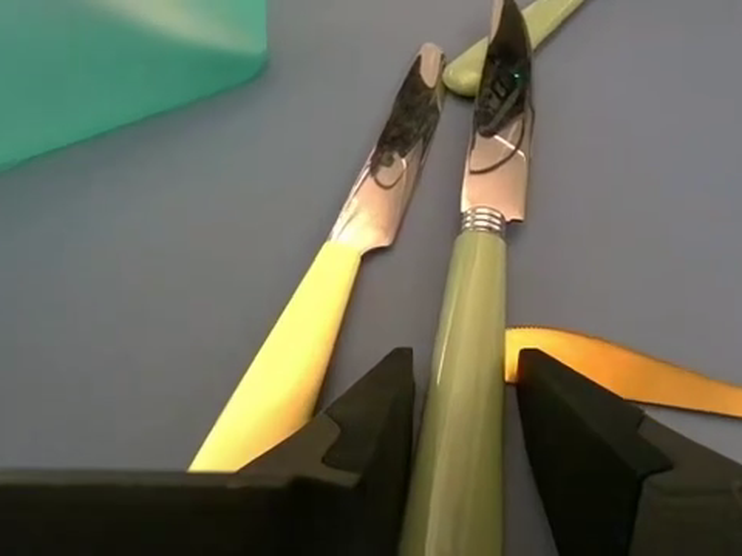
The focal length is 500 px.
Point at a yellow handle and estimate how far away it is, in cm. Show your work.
Location: (269, 406)
Endpoints: (258, 350), (319, 387)
Size in pixels = sqrt((319 - 258)^2 + (387 - 350)^2) = 71 px
Actual size: about 1.4 cm
Distance from the camera = focal length * actual size / size in pixels = 500 * 1.4 / 71 = 9.9 cm
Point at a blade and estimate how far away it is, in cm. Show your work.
Location: (373, 210)
Endpoints: (378, 139), (423, 160)
Size in pixels = sqrt((423 - 378)^2 + (160 - 139)^2) = 50 px
Actual size: about 1.3 cm
Distance from the camera = focal length * actual size / size in pixels = 500 * 1.3 / 50 = 13.0 cm
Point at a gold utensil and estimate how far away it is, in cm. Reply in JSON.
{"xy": [645, 379], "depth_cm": 10.2}
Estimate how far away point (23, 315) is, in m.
0.107
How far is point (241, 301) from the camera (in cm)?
11.0
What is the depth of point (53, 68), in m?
0.121
